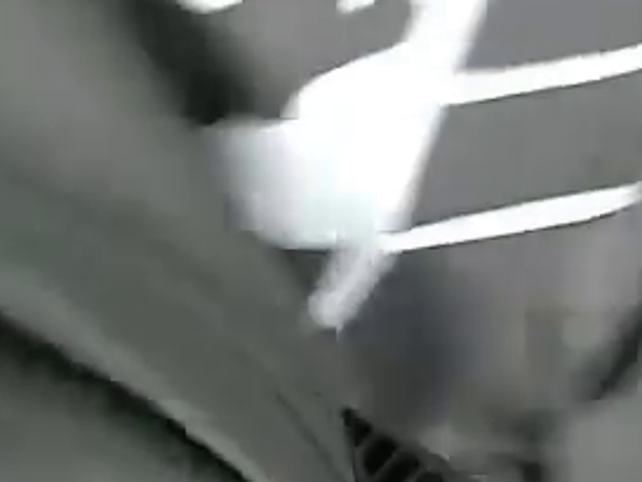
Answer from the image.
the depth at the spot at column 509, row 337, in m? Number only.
0.140
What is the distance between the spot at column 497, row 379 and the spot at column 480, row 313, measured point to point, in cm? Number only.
1.0
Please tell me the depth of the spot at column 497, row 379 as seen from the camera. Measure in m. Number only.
0.143
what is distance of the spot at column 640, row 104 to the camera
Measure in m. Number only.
0.127
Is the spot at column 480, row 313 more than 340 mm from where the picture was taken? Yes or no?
no
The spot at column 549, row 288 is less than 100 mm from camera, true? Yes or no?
no
